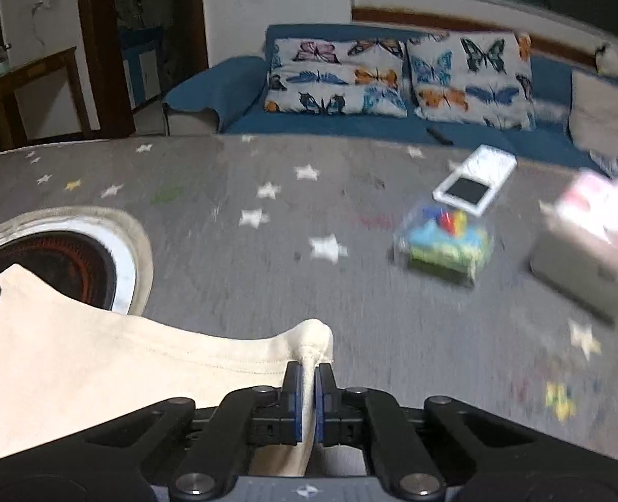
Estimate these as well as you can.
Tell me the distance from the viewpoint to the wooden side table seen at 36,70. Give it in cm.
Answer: 164.5
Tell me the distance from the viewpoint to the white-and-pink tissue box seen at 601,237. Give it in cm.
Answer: 20.2
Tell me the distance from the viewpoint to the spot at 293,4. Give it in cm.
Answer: 168.6
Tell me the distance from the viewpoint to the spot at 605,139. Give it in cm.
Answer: 142.5
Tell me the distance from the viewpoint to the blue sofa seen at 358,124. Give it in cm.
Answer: 141.9
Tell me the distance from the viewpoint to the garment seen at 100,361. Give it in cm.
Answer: 19.3
